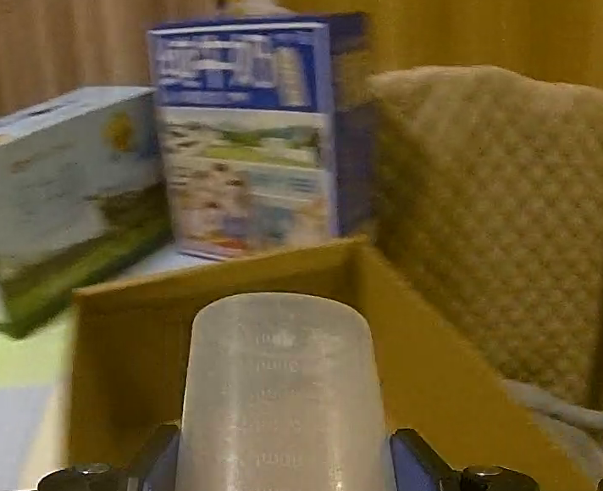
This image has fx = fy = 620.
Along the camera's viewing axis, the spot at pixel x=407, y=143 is 29.6 in out.
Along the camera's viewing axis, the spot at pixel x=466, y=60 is 30.6 in out.
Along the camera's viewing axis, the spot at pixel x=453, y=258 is 31.5 in out.
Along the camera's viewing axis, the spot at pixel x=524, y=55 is 31.1 in out.
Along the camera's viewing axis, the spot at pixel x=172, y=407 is 19.0 in out.
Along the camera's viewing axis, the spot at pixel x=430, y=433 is 15.7 in out.
